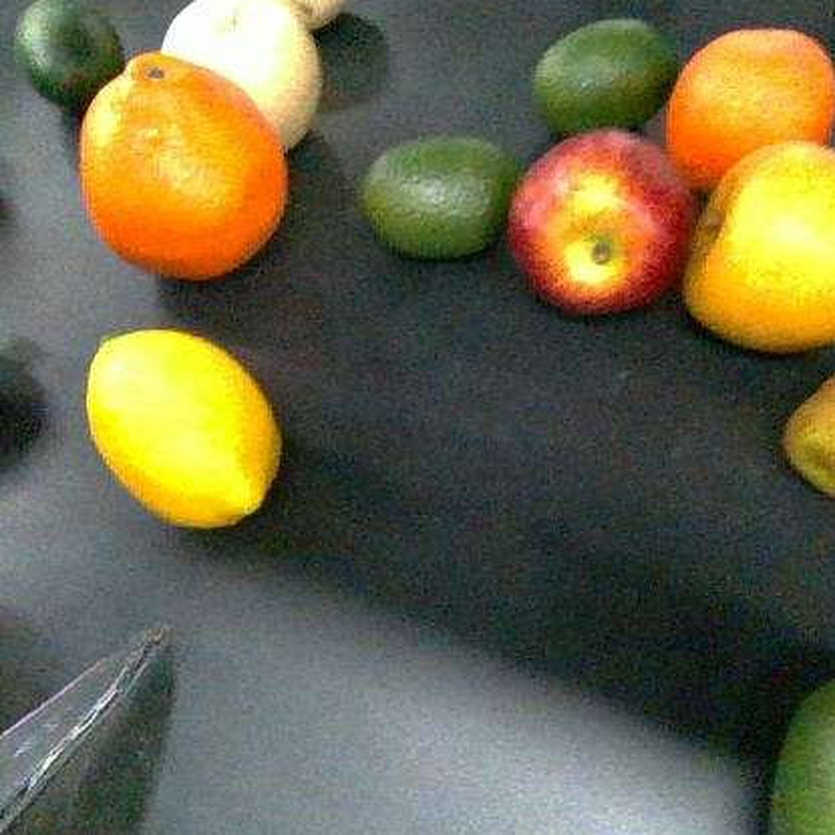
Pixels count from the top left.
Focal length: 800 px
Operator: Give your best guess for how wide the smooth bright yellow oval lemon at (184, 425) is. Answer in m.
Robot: I'd put it at 0.086 metres.
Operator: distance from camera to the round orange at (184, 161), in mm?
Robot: About 340 millimetres.
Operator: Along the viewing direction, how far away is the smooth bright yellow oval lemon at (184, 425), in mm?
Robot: Maybe 287 millimetres.
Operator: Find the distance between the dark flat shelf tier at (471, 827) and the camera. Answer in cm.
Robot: Estimated at 26.0 centimetres.
